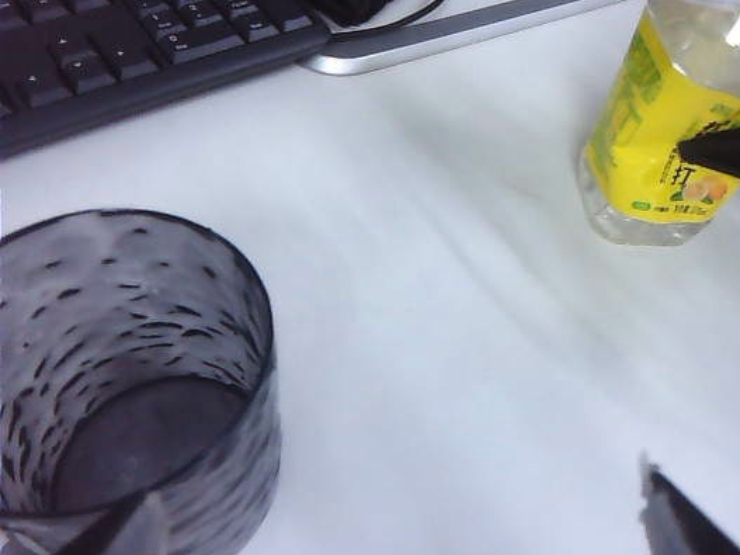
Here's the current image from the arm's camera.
### If the camera had to face the black keyboard located at (138, 16) squarely, which way would it rotate, left or right?
left

### To slide the bottle located at (737, 34) toward the centre of the photo, which side of it should you push on, left or right?
right

### After a horizontal flip (left swapped with right), which half of the image would the bottle located at (737, 34) be in, left or right?
left

